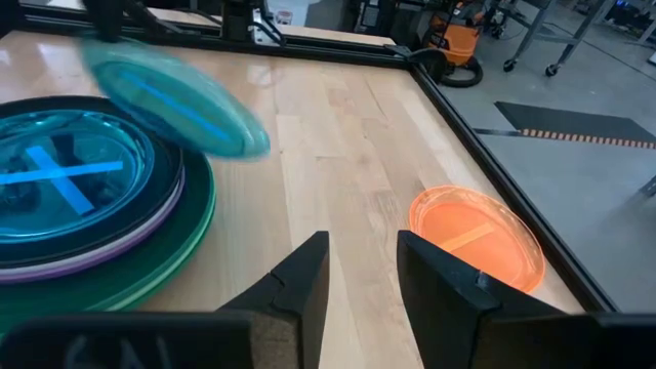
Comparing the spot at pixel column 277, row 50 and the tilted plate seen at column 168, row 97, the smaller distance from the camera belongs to the tilted plate seen at column 168, row 97.
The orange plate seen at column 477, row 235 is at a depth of 39 cm.
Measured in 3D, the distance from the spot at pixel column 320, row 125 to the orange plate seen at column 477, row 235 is 26 cm.
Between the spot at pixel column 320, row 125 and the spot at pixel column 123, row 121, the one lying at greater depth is the spot at pixel column 320, row 125.
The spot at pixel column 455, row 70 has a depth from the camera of 300 cm.
